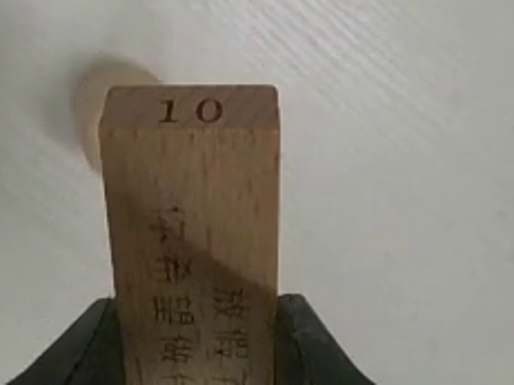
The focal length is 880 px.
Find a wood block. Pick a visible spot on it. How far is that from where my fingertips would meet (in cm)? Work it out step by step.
Where the fingertips would meet: pixel (202, 316), depth ≈ 14.9 cm
Wood block: pixel (192, 285), depth ≈ 12.6 cm
Forward = object depth - fingertip depth = 12.6 - 14.9 = -2.3 cm
Right of the fingertips ≈ -0.1 cm
Down from the fingertips ≈ -0.7 cm
Distance = √(forward² + right² + down²) = √((-2.3)² + (-0.1)² + (-0.7)²) = 2.4 cm
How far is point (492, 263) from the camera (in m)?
0.320
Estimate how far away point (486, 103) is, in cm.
29.6
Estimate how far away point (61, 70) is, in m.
0.252
